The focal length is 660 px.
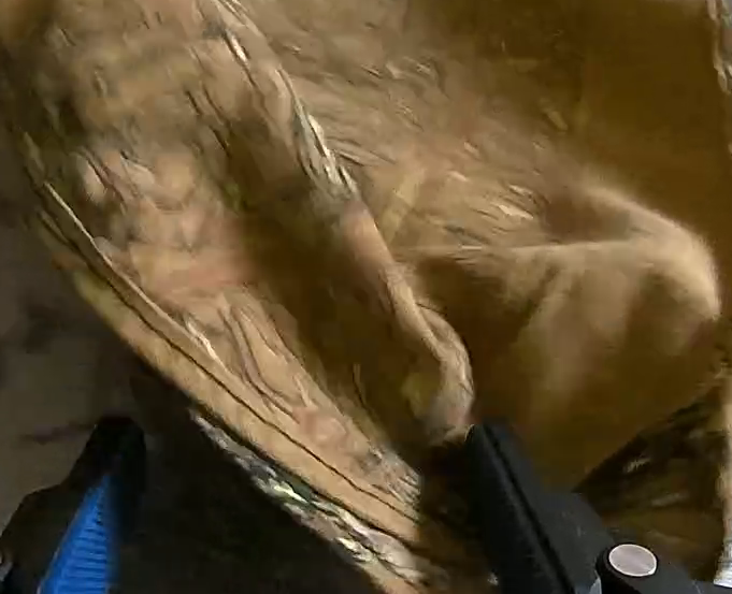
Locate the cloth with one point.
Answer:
[526, 90]

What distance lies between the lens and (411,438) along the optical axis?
0.12 m

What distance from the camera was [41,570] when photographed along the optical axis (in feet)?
0.24

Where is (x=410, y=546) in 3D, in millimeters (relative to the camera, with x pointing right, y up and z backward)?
(8, -42, -107)

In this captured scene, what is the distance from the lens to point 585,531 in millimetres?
87

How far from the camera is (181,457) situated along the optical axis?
0.18 meters

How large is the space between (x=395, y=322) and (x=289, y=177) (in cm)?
3.3

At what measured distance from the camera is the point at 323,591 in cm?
16.3

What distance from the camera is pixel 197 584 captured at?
16.1 cm

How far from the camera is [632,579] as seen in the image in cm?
7.4

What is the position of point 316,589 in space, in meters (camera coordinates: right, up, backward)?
(-0.012, -0.077, -0.163)

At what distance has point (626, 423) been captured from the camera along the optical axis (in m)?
0.13
